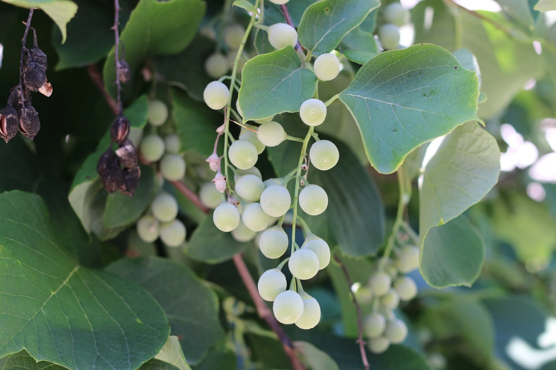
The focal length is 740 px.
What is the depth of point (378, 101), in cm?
32.5
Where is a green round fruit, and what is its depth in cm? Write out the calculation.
Position in the image: (308, 312)
Edges: (308, 328), (309, 295)
Apparent size = √((309 − 308)² + (328 − 295)²) = 33 px
Real size ≈ 1.4 cm
Distance from the camera = focal length × real size / apparent size = 740 × 1.4 / 33 = 31.4 cm
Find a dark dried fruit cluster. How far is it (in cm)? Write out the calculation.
Position in the image: (120, 160)
Edges: (119, 191), (120, 114)
Apparent size = √((120 − 119)² + (191 − 114)²) = 77 px
Real size ≈ 3.8 cm
Distance from the camera = focal length × real size / apparent size = 740 × 3.8 / 77 = 36.5 cm
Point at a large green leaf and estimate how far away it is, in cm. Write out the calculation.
Position in the image: (409, 101)
Edges: (360, 130), (466, 69)
Apparent size = √((466 − 360)² + (130 − 69)²) = 122 px
Real size ≈ 5.3 cm
Distance from the camera = focal length × real size / apparent size = 740 × 5.3 / 122 = 32.1 cm
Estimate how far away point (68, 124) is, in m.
0.48
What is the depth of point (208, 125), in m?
0.43
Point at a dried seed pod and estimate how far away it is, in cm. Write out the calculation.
Position in the image: (29, 121)
Edges: (26, 101), (31, 140)
Apparent size = √((31 − 26)² + (140 − 101)²) = 39 px
Real size ≈ 1.7 cm
Distance from the camera = focal length × real size / apparent size = 740 × 1.7 / 39 = 32.3 cm
